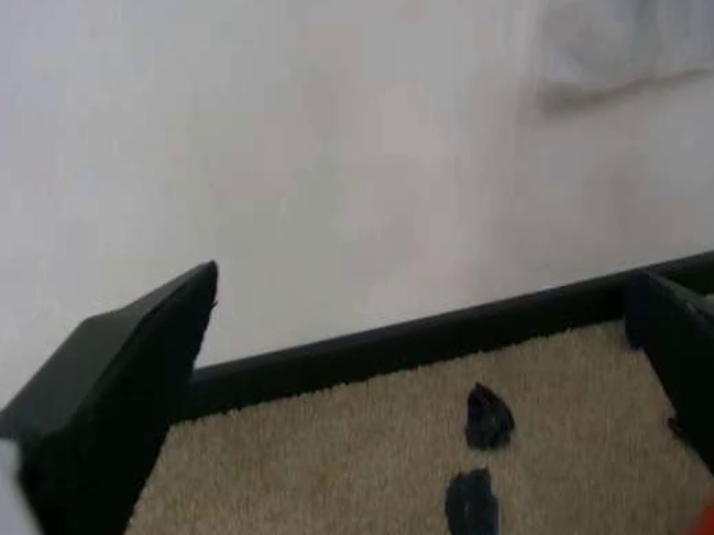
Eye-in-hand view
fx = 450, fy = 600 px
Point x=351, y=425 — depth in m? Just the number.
0.458
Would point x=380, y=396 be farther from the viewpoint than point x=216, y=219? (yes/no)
yes
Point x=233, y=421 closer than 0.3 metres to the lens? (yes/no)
no
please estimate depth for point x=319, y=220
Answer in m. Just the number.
0.393
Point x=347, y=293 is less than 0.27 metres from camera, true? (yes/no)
no
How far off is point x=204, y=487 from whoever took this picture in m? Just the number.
0.437
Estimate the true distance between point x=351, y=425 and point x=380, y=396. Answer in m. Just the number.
0.039
